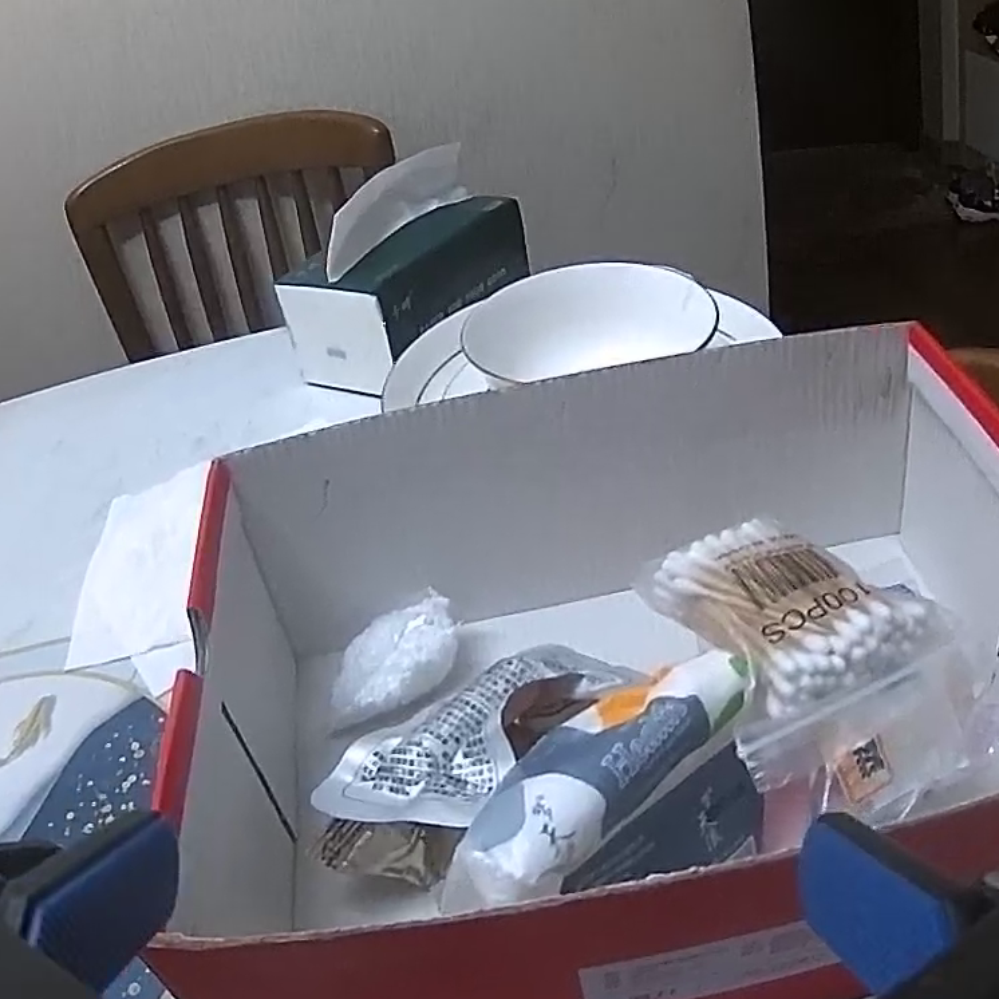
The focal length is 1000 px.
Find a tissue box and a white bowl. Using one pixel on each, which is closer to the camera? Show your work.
Tissue box: pixel (450, 257), depth ~ 57.9 cm
White bowl: pixel (599, 312), depth ~ 46.9 cm
Compare the depths: 46.9 < 57.9
Closer to the camera: white bowl
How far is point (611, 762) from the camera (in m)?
0.248
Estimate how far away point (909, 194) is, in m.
2.481
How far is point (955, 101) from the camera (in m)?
2.554
